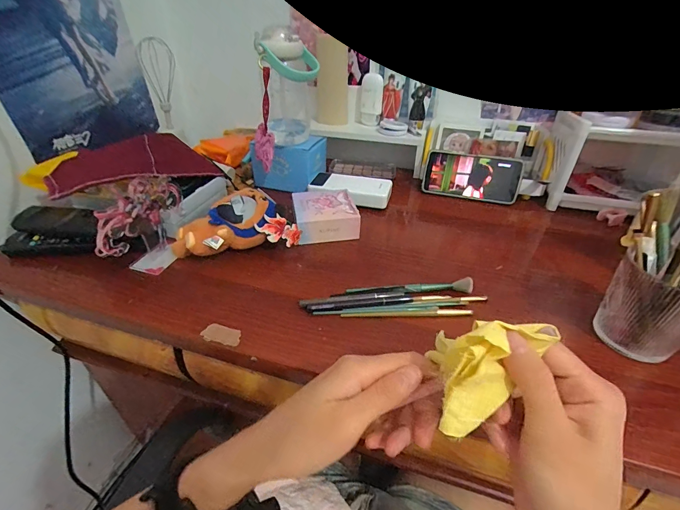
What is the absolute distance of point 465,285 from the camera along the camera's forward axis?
415mm

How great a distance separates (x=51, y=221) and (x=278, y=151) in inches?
13.52

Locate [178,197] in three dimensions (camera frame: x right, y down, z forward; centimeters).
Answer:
(-22.8, -8.2, 47.3)

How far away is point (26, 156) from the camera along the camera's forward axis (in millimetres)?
532

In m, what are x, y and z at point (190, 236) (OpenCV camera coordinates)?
(-0.191, -0.024, 0.427)

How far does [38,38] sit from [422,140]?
2.080 feet

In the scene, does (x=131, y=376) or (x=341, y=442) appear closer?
(x=341, y=442)

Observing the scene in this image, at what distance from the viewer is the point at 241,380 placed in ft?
1.376

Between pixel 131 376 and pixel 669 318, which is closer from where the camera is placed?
pixel 669 318

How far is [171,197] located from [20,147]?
0.282 metres

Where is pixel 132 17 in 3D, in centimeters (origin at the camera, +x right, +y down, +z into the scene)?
(-38.7, -44.3, 62.2)

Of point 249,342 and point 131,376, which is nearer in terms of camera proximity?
point 249,342

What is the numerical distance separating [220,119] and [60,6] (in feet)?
1.422

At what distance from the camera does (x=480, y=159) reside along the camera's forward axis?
598 millimetres

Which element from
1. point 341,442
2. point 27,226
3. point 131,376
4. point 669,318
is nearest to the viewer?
point 341,442

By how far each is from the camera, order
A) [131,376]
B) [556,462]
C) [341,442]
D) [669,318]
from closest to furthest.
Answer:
[556,462]
[341,442]
[669,318]
[131,376]

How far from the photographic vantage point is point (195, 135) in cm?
87.1

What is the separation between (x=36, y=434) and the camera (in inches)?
23.35

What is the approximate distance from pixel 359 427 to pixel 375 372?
3.3cm

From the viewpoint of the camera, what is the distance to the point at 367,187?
1.903 feet

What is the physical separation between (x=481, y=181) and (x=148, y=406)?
759 millimetres

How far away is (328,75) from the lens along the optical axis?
685 mm

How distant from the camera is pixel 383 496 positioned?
0.440m
